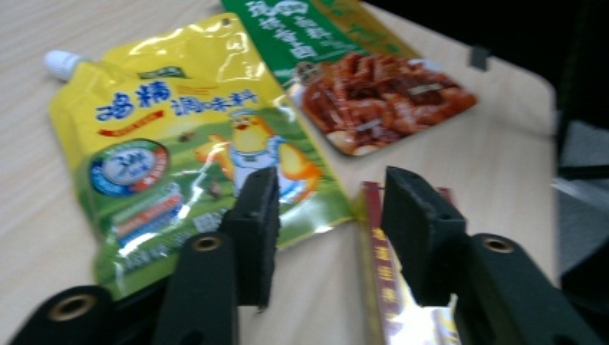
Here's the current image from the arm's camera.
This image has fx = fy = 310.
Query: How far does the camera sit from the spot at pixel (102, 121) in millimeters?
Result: around 194 millimeters
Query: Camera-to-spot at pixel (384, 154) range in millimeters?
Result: around 237 millimeters
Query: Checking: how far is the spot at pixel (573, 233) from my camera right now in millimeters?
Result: around 1004 millimeters
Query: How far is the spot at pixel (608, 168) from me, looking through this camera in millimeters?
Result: around 1060 millimeters
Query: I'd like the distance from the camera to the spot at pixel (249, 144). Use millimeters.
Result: around 194 millimeters
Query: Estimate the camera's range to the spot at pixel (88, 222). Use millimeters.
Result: around 172 millimeters
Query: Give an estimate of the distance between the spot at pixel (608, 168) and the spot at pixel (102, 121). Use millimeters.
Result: around 1452 millimeters
